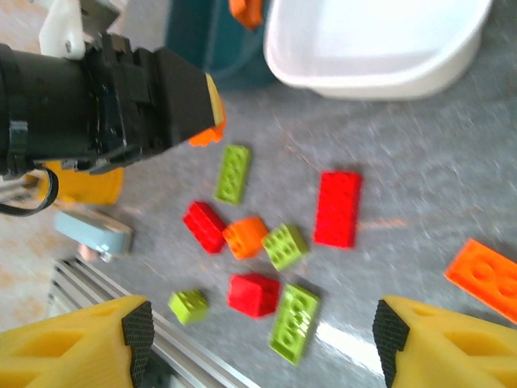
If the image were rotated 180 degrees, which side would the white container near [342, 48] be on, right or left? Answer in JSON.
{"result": "left"}

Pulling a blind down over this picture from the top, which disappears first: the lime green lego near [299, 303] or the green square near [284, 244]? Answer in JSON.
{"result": "the green square"}

